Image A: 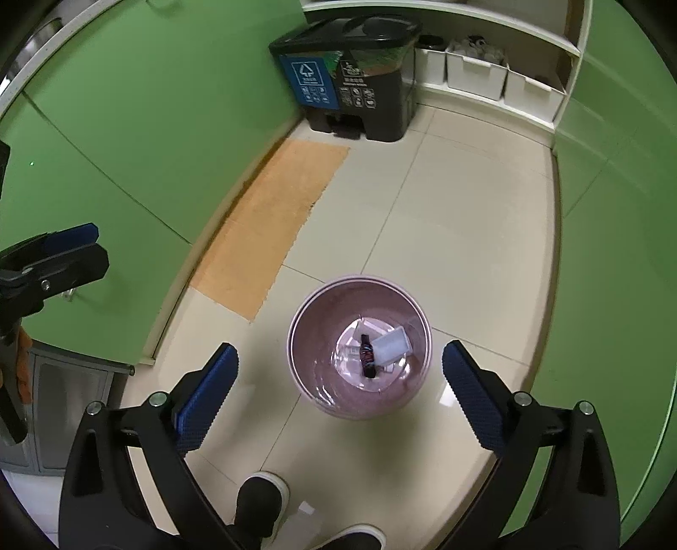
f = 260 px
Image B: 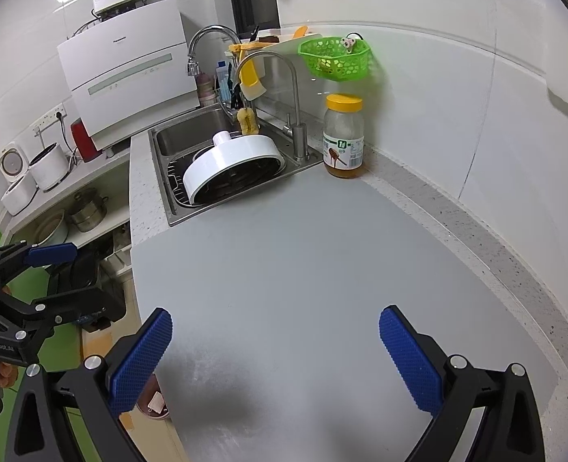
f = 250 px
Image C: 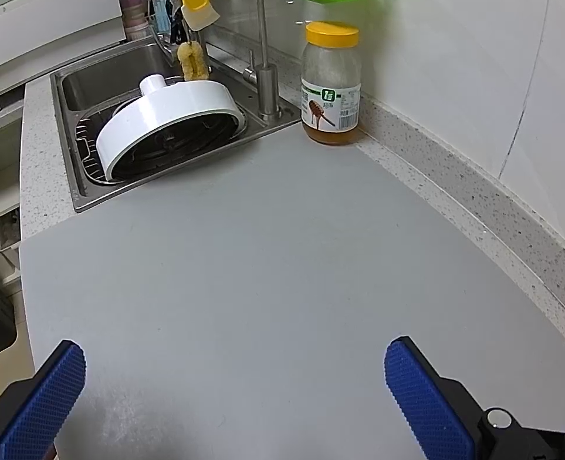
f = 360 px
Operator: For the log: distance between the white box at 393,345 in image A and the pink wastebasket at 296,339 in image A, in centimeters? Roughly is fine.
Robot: They're about 19 centimeters apart.
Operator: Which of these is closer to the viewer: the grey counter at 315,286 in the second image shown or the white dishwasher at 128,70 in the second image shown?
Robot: I'd say the grey counter.
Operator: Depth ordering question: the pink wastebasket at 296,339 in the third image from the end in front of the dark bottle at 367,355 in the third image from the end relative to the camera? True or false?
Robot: True
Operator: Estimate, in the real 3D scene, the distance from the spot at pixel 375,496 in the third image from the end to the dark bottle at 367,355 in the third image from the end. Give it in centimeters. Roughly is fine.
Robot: Around 34 centimeters.
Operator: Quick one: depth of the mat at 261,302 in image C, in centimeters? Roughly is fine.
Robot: Roughly 35 centimeters.
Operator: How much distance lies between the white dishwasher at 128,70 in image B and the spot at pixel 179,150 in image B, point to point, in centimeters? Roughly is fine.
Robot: 46 centimeters
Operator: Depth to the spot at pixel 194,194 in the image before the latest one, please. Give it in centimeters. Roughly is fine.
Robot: Its depth is about 48 centimeters.
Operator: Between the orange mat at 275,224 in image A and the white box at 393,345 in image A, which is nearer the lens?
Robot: That's the white box.
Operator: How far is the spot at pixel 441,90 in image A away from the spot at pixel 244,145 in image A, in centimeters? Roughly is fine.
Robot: I get 70 centimeters.
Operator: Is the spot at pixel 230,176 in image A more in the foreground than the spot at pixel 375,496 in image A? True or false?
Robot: False
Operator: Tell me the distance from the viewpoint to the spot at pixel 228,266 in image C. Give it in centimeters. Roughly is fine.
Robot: Somewhere near 38 centimeters.
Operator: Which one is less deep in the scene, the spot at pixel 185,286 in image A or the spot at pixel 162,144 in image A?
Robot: I'd say the spot at pixel 162,144 in image A.
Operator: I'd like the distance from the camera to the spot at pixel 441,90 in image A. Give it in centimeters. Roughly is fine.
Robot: Roughly 70 centimeters.
